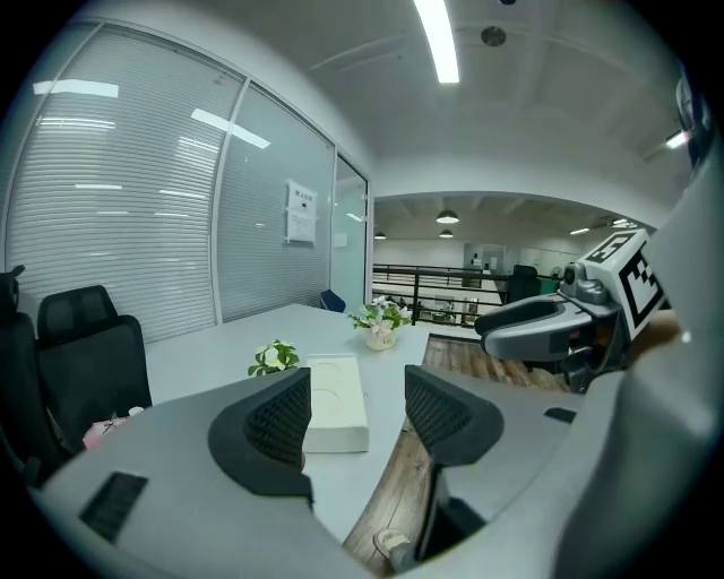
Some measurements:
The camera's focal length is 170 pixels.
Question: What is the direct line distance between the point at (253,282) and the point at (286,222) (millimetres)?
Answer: 523 mm

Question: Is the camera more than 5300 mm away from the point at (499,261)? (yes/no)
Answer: no

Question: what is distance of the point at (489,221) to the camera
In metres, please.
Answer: 3.158 m

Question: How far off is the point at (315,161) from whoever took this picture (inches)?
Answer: 53.8 in

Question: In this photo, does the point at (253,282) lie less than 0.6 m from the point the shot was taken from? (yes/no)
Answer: no

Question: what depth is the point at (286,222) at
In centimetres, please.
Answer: 120.5 cm

